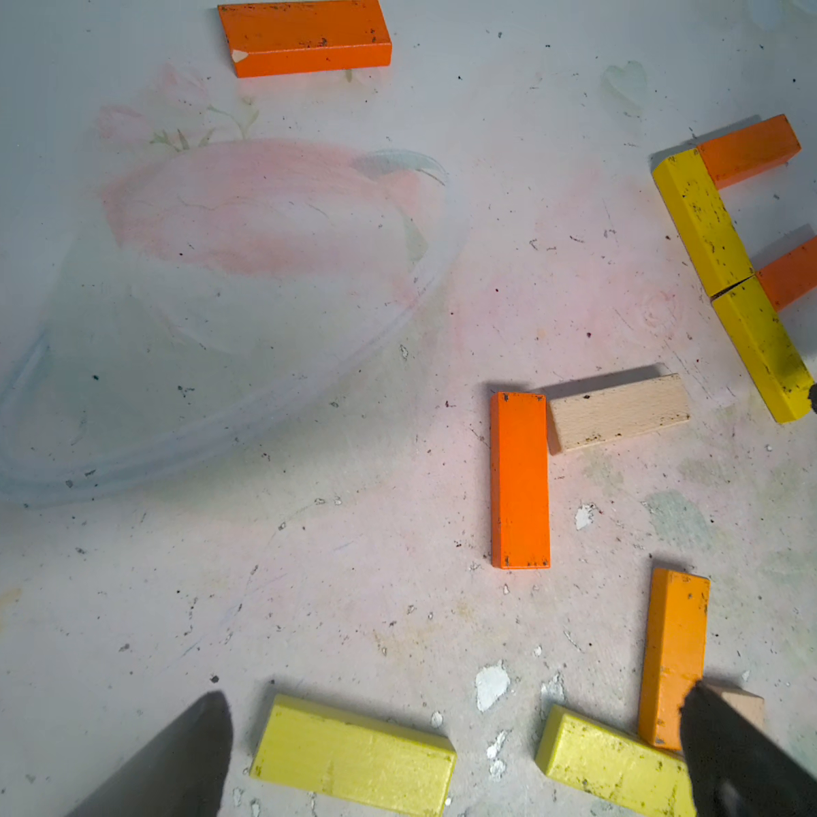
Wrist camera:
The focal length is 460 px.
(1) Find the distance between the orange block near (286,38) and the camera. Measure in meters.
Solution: 0.249
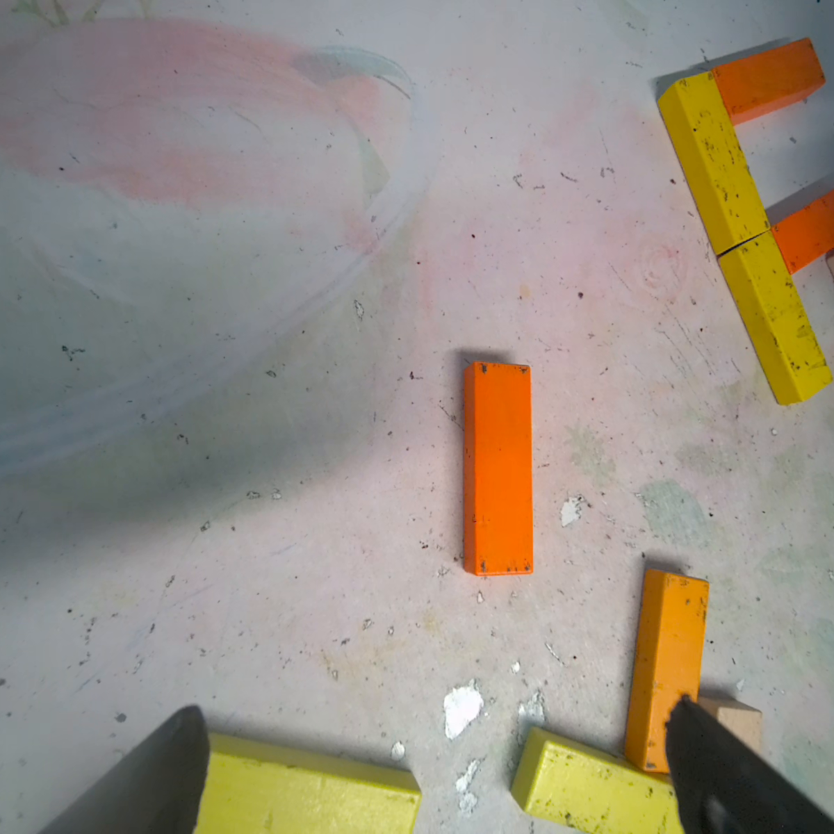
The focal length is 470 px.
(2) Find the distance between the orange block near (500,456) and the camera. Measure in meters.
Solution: 0.207
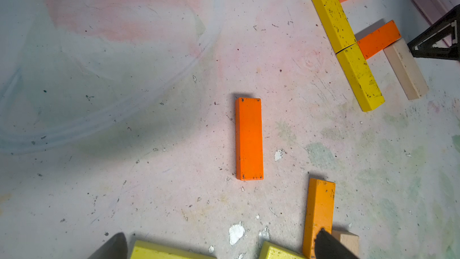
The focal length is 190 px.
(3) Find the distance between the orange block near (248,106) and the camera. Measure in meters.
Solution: 0.221
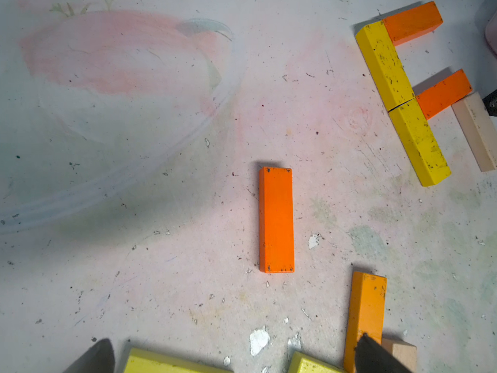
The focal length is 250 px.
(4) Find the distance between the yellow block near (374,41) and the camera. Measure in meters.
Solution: 0.265
